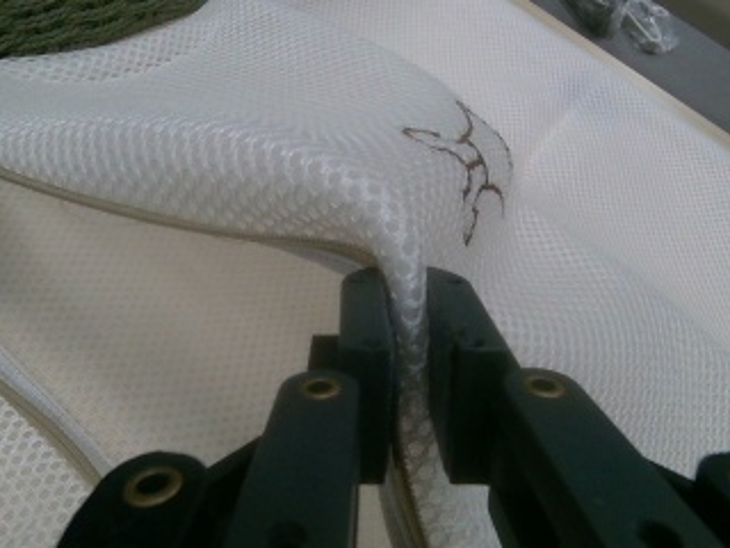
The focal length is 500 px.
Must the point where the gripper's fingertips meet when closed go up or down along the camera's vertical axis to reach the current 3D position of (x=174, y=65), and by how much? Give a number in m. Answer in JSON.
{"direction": "up", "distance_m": 0.114}

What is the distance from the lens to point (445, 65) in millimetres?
325

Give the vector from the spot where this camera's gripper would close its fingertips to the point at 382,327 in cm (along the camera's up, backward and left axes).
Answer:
(-0.1, 2.4, 0.3)

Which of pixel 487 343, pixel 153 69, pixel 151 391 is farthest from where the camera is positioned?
pixel 153 69

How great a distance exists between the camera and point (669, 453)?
0.218 metres

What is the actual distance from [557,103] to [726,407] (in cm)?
20.6

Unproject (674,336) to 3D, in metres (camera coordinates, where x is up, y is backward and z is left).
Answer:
(-0.031, -0.250, -0.155)

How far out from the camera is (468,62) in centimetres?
33.2

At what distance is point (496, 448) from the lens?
0.259ft

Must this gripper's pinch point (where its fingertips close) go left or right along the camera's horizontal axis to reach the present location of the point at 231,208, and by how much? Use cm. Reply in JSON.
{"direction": "left", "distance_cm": 4.3}

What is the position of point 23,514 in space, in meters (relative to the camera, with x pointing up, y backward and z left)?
(-0.072, -0.144, 0.102)

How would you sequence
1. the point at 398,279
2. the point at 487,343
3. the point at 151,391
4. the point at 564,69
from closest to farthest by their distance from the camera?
the point at 487,343, the point at 398,279, the point at 151,391, the point at 564,69

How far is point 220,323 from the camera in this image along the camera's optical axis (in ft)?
0.633

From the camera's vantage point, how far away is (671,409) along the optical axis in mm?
232

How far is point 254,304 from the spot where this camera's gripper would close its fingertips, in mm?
103

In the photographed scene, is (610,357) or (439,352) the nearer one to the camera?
(439,352)

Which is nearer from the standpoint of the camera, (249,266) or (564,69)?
(249,266)

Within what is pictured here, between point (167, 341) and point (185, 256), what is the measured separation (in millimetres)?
38

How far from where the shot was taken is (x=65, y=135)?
0.146 metres

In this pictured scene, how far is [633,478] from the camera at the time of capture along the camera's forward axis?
0.181 feet

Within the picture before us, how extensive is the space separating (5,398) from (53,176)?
7.5 cm

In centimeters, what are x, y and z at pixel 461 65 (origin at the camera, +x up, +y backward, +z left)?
(13.9, -32.9, -6.4)

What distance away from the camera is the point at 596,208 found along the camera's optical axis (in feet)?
0.950

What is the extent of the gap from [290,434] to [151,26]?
0.845 ft

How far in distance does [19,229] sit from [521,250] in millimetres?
232

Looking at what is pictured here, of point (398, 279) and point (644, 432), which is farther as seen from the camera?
point (644, 432)
